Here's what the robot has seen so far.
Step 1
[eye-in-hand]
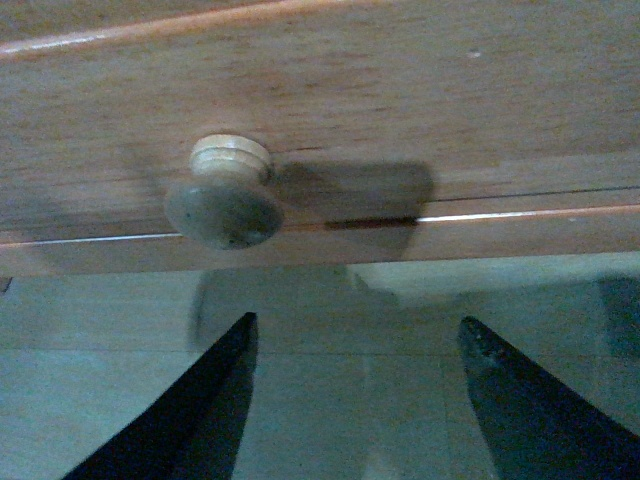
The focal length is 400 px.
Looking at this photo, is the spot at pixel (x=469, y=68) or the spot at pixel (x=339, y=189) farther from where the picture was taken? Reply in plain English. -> It's the spot at pixel (x=339, y=189).
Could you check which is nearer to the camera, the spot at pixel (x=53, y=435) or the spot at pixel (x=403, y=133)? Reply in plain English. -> Pretty sure it's the spot at pixel (x=403, y=133).
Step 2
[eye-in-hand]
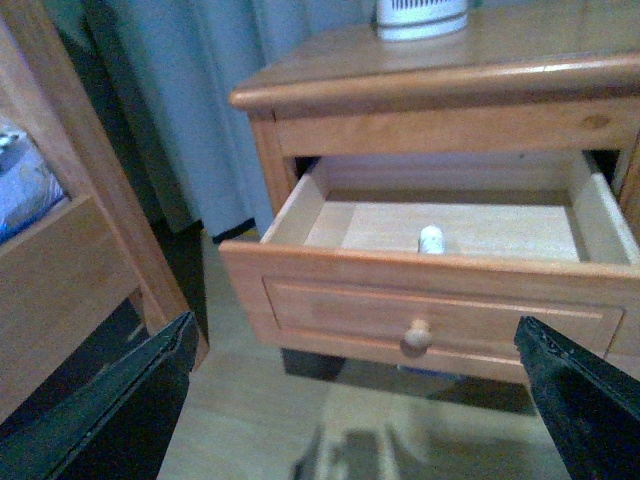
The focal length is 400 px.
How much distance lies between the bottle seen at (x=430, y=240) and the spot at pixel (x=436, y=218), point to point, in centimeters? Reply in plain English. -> They're about 8.7 cm apart.
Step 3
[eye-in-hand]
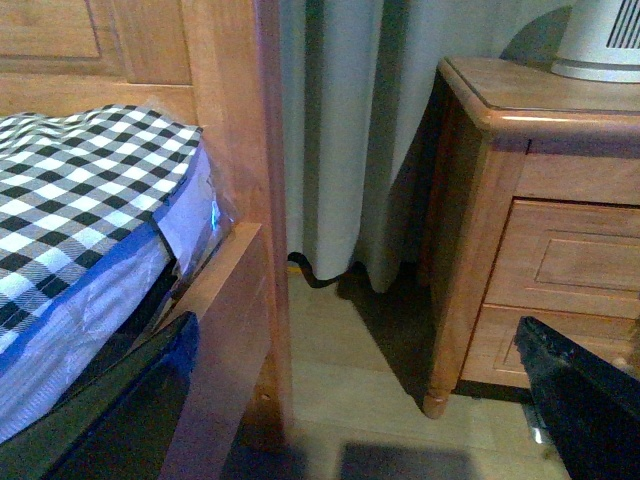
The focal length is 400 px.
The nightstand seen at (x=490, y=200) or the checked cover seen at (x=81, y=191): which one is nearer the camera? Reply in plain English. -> The checked cover is closer.
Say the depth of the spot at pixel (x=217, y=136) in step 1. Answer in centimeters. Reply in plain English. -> 8.2 cm.
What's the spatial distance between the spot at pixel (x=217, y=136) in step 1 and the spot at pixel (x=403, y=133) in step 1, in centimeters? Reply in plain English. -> roughly 3.9 cm
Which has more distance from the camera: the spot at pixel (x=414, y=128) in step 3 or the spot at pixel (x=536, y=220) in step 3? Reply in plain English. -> Looks like the spot at pixel (x=414, y=128) in step 3.
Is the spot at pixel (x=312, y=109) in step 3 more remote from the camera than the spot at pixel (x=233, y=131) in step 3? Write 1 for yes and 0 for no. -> 1
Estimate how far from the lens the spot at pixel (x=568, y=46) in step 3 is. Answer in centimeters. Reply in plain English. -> The spot at pixel (x=568, y=46) in step 3 sits about 52.4 cm away.
